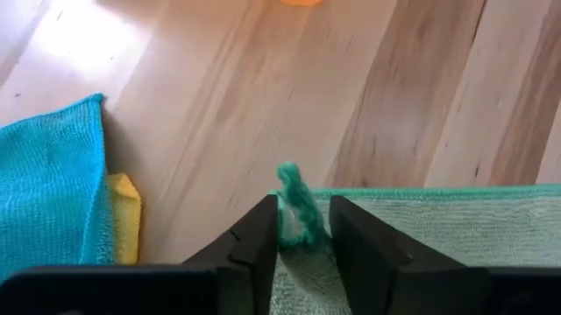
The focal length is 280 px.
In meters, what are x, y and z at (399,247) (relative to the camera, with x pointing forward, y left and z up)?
(0.066, -0.027, -0.020)

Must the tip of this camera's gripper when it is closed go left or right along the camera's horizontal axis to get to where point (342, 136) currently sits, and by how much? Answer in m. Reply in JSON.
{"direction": "right", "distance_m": 0.021}

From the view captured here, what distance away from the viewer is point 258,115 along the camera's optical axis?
0.156m

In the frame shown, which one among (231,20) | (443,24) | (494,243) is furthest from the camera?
(231,20)

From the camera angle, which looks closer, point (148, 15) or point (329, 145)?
point (329, 145)

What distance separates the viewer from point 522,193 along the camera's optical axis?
0.417 feet

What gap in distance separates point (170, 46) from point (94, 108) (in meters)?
0.058

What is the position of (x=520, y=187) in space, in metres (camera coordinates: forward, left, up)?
(0.128, -0.108, -0.013)

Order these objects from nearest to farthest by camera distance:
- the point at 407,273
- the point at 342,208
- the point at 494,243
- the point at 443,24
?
the point at 407,273, the point at 342,208, the point at 494,243, the point at 443,24

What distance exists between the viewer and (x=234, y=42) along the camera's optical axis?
0.553 ft

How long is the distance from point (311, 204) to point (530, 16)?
0.149 m

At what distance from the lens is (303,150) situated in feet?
0.487

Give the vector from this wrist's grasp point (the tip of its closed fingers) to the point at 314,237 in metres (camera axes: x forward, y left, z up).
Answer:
(0.018, -0.004, -0.016)

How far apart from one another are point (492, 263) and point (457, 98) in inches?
3.11

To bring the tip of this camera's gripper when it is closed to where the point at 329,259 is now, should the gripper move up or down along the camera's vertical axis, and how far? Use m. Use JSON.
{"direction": "down", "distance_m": 0.025}

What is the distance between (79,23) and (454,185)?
0.818 feet

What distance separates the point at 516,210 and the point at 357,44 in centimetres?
11.2

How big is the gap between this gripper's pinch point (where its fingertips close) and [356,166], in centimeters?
4.5

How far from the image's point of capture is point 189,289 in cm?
3.4

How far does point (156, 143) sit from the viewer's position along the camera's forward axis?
162 mm

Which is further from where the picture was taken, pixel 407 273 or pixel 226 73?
pixel 226 73

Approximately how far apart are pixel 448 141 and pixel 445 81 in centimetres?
3.2

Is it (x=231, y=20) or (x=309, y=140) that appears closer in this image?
(x=309, y=140)

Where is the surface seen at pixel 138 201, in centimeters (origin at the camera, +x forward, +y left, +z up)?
(15.3, 7.8, -2.3)

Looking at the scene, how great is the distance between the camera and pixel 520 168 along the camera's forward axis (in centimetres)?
13.0

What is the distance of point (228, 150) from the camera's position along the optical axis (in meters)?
0.155

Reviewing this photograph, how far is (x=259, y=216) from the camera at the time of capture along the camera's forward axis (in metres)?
0.083
